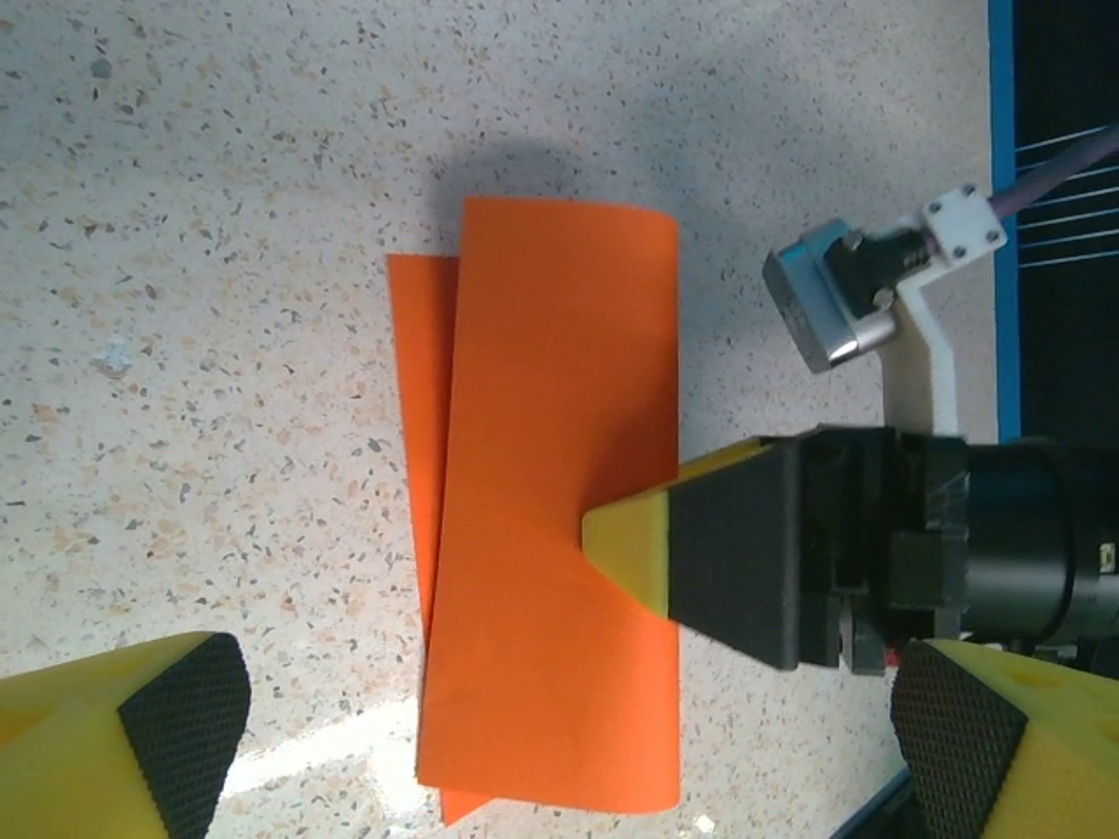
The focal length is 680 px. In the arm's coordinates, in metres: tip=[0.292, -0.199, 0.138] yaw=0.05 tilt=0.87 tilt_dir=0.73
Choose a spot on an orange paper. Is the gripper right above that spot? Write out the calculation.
Orange paper: at (553, 677)
Spot straight below the gripper: (257, 550)
Offset right in the image ≈ 0.081 m
Offset up in the image ≈ -0.045 m
Image right, in the arm's axes = (cos(yaw), sin(yaw)) = (cos(0.05), sin(0.05)) = (0.999, 0.050)
Image up, in the arm's axes = (-sin(yaw), cos(yaw)) = (-0.050, 0.999)
Move = offset right × image right + offset up × image up = 0.081 × (0.999, 0.050) + (-0.045) × (-0.050, 0.999) = (0.083, -0.041) m
Target = tip + move = (0.292, -0.199) + (0.083, -0.041) = (0.375, -0.240) m
Length of the move = √(0.083² + (-0.041)²) = 0.093 m
Lined up (within 0.02 m)? 0.093 ≥ 0.02, so no
